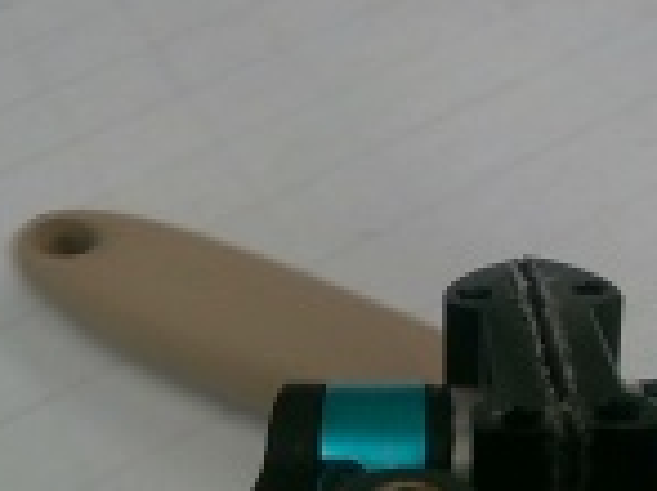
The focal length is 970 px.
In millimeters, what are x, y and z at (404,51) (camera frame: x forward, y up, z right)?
(212, 42, 17)

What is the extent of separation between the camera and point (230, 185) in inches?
7.59

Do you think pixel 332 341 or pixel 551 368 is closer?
pixel 551 368

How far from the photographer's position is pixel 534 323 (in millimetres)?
92

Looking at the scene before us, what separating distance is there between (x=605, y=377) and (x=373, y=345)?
0.078m

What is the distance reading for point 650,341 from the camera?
0.503 feet

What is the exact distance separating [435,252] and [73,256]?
0.219ft

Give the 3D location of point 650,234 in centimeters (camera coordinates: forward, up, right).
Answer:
(16.8, 0.2, 5.7)

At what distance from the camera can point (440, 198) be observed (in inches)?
7.15

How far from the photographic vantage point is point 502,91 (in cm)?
19.9

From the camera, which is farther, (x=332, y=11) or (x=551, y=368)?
(x=332, y=11)

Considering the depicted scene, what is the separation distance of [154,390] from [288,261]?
1.32 inches

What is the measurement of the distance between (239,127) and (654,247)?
0.087 m

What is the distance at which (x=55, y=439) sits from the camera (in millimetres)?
161

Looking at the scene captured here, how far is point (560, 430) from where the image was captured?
7.7cm

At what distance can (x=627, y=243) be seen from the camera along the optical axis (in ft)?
0.549

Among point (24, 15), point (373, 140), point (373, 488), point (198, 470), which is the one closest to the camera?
point (373, 488)

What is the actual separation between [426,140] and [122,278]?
0.209ft

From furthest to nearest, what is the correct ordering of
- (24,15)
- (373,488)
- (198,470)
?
(24,15)
(198,470)
(373,488)

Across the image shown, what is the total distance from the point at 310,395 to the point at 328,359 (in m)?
0.065

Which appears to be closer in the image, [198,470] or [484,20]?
[198,470]

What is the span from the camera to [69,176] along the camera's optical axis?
0.202 metres

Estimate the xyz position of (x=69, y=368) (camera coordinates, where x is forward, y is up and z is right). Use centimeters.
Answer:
(17.0, -2.1, -4.4)
